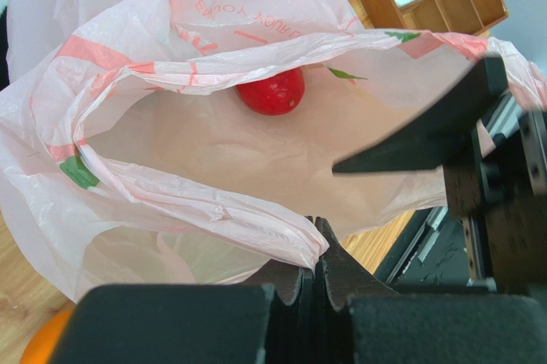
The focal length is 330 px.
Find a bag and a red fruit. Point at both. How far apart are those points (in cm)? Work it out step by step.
Bag: at (141, 120), depth ≈ 30.6 cm
Red fruit: at (272, 95), depth ≈ 34.8 cm
Offset across the image ≈ 12.2 cm
Depth offset = 34.8 − 30.6 = 4.2 cm
Total distance = √(offset across the image² + depth offset²) = √(12.2² + 4.2²) = 12.9 cm
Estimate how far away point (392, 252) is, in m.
0.481
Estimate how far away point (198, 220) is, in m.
0.106
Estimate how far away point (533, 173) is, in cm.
14.5
